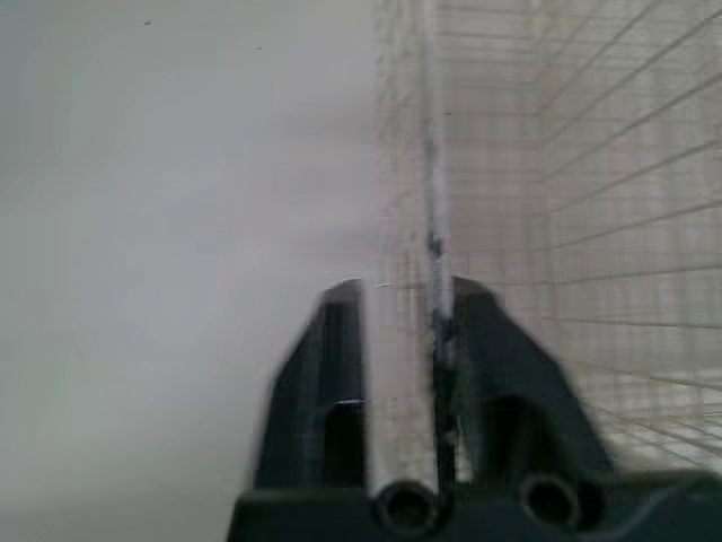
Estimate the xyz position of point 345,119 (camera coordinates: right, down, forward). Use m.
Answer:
(-0.007, -0.061, 0.177)

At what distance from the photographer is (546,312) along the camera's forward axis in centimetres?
18.0

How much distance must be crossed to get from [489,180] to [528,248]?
0.109 feet

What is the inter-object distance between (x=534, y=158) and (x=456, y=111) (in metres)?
0.04

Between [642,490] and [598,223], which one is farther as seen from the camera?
[598,223]

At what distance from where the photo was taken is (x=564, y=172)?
0.19 metres

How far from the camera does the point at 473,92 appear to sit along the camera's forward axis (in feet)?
0.61

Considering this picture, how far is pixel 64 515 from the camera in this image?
6.03 inches

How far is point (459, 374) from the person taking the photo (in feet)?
0.23

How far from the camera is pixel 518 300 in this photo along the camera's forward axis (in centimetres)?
18.0

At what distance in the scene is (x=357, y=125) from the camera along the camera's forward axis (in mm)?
178

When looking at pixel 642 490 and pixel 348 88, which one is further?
pixel 348 88

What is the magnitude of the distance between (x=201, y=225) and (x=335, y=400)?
4.77 inches

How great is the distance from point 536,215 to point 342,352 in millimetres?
139

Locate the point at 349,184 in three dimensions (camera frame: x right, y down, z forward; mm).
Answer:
(-6, -35, 175)

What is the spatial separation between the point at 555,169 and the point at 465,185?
4.1 cm

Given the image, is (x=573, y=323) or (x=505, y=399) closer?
(x=505, y=399)

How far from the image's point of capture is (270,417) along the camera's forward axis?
0.214 ft

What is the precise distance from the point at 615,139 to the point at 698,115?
1.71 inches

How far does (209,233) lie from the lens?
16.7 centimetres

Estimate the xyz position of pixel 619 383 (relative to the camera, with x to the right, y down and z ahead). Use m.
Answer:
(0.106, 0.046, 0.180)
